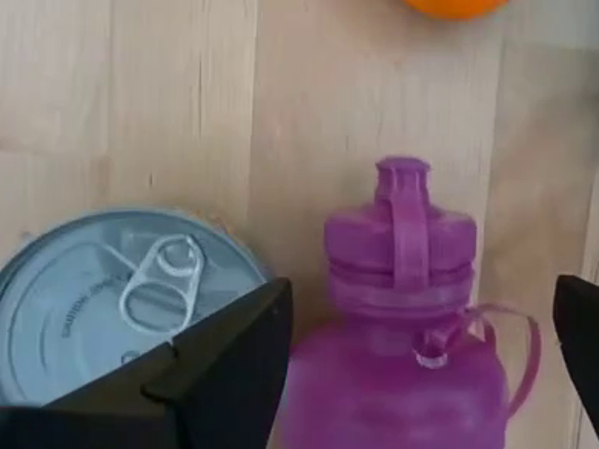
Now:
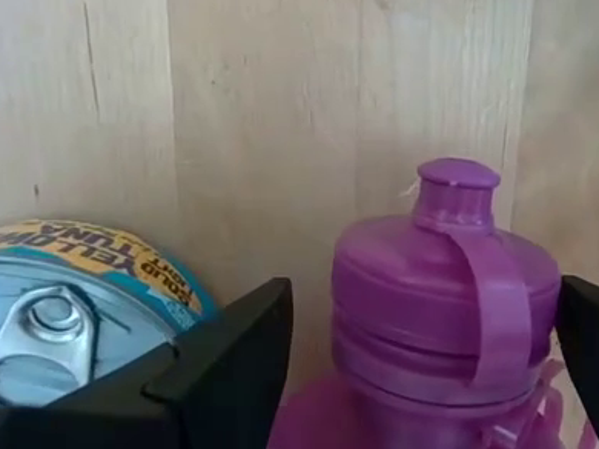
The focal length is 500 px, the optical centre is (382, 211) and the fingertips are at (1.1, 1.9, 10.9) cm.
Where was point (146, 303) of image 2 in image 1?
[241, 250]
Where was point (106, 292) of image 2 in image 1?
[216, 241]
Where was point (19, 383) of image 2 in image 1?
[147, 306]
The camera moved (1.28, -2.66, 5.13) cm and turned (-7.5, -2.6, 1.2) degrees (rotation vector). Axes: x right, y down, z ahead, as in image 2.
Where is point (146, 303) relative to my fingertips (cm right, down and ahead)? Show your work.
In image 1: (241, 250)
Lens distortion: small
Without the rotation = (241, 250) rotated by (7.5, 2.6, -1.2) degrees = (266, 187)
Shift in x = 266 - 146 = 120 px
Pixels from centre = 266 - 382 = -116 px
Depth = (focal length * move right - pixels from centre * move ahead) / shift = (500 * 1.28 - (-116) * 5.13) / 120 = (640 - (-595.08)) / 120 = 1235.08 / 120 = 10.3 cm
Right of the camera = (x - centre x) * depth / focal length = (146 - 382) * 10.3 / 500 = -4.9 cm
Down from the camera = (y - centre y) * depth / focal length = (303 - 211) * 10.3 / 500 = 1.9 cm
From the fingertips = (right, down, depth) - fingertips = (-4.9, 1.9, 10.3) - (1.1, 1.9, 10.9) = (-6.0, 0.0, -0.6) cm
If I closed now, would that point be between the fingertips? no
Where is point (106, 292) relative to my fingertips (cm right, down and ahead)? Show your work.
In image 1: (216, 241)
Lens distortion: small
Without the rotation = (216, 241) rotated by (7.5, 2.6, -1.2) degrees = (241, 179)
Shift in x = 241 - 106 = 135 px
Pixels from centre = 241 - 382 = -141 px
Depth = (focal length * move right - pixels from centre * move ahead) / shift = (500 * 1.28 - (-141) * 5.13) / 135 = (640 - (-723.33)) / 135 = 1363.33 / 135 = 10.1 cm
Right of the camera = (x - centre x) * depth / focal length = (106 - 382) * 10.1 / 500 = -5.6 cm
Down from the camera = (y - centre y) * depth / focal length = (292 - 211) * 10.1 / 500 = 1.6 cm
From the fingertips = (right, down, depth) - fingertips = (-5.6, 1.6, 10.1) - (1.1, 1.9, 10.9) = (-6.7, -0.3, -0.8) cm
If I closed now, would that point be between the fingertips? no
